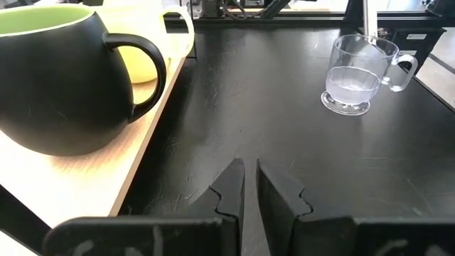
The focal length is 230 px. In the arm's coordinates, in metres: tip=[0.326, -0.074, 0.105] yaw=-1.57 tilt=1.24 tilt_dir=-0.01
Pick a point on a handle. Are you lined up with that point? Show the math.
Handle: pixel (114, 39)
Where the gripper would land, going straight down: below the image
Error right in the image ≈ -0.099 m
Error up in the image ≈ 0.108 m
Image right, in the arm's axes = (cos(yaw), sin(yaw)) = (cos(-1.57), sin(-1.57)) = (0.001, -1.000)
Image up, in the arm's axes = (-sin(yaw), cos(yaw)) = (1.000, 0.001)
Move = error right × image right + error up × image up = -0.099 × (0.001, -1.000) + 0.108 × (1.000, 0.001) = (0.108, 0.099) m
Goal = tip + move = (0.326, -0.074) + (0.108, 0.099) = (0.434, 0.025) m
Length of the move = √(0.108² + 0.099²) = 0.147 m
Lined up (within 0.02 m)? 0.147 ≥ 0.02, so no
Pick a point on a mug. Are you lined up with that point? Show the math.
Mug: pixel (364, 56)
Where the gripper would land, going straight down: below the image
Error right in the image ≈ 0.151 m
Error up in the image ≈ 0.194 m
Image right, in the arm's axes = (cos(yaw), sin(yaw)) = (cos(-1.57), sin(-1.57)) = (0.001, -1.000)
Image up, in the arm's axes = (-sin(yaw), cos(yaw)) = (1.000, 0.001)
Move = error right × image right + error up × image up = 0.151 × (0.001, -1.000) + 0.194 × (1.000, 0.001) = (0.194, -0.151) m
Goal = tip + move = (0.326, -0.074) + (0.194, -0.151) = (0.520, -0.225) m
Length of the move = √(0.194² + (-0.151)²) = 0.246 m
Lined up (within 0.02 m)? 0.246 ≥ 0.02, so no
